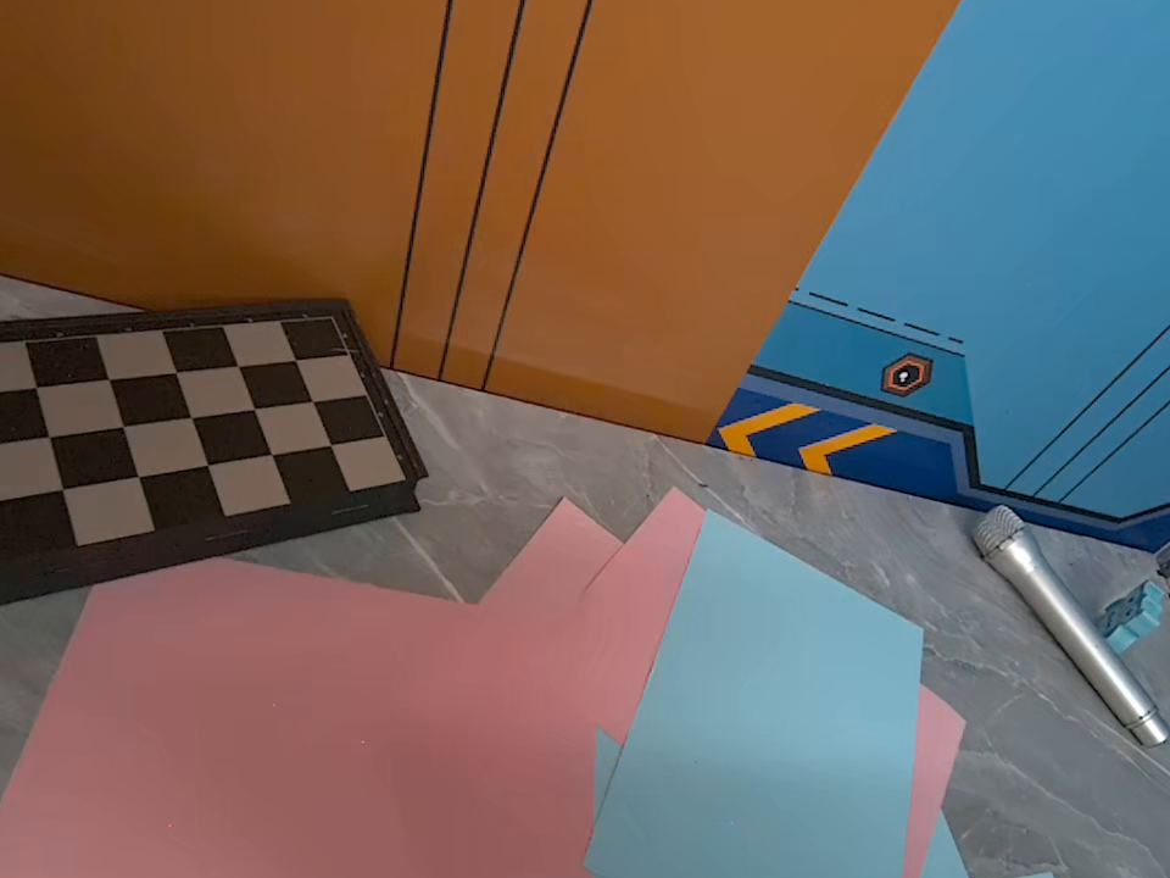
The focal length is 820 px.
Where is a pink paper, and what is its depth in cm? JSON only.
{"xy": [941, 723], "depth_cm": 64.6}
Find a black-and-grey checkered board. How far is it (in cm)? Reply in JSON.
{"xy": [7, 449], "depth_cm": 44.1}
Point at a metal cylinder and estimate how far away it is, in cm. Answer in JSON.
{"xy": [1007, 545], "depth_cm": 75.5}
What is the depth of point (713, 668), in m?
0.591
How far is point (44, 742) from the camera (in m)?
0.408
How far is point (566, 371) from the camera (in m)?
0.665
